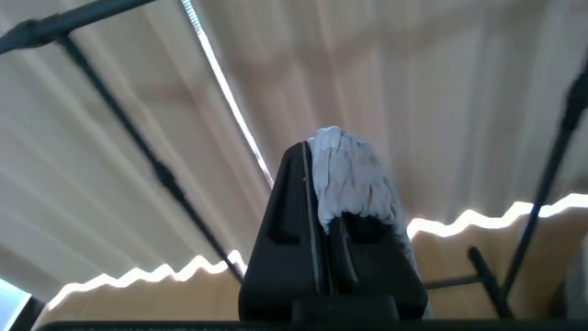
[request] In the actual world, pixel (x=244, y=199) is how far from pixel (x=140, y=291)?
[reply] 78.3cm
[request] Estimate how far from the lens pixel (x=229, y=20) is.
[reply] 68.8cm
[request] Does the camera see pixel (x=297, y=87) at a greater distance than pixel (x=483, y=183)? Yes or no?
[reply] No
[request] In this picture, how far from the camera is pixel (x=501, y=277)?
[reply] 102.7cm
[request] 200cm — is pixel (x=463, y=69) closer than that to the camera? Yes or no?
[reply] Yes
